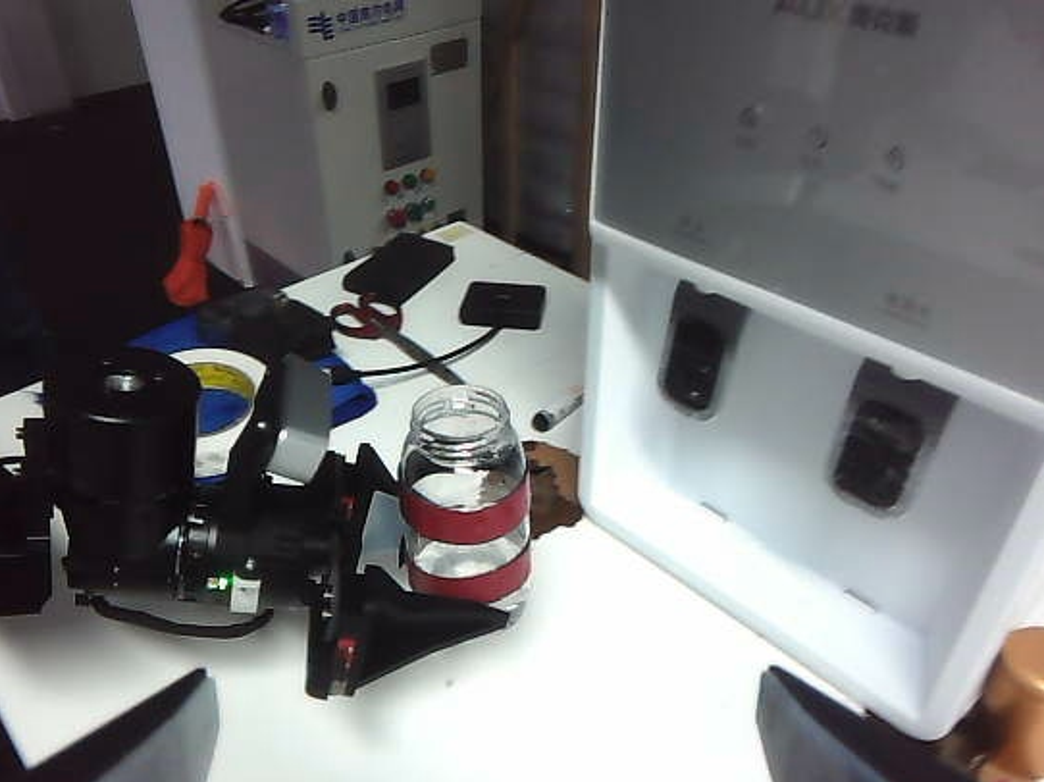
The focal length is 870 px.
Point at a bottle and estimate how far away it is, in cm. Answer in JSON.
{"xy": [465, 486], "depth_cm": 39.7}
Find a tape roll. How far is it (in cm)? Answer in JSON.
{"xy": [230, 374], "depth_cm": 69.1}
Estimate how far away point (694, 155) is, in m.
0.390
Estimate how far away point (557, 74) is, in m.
2.375
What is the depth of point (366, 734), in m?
0.484
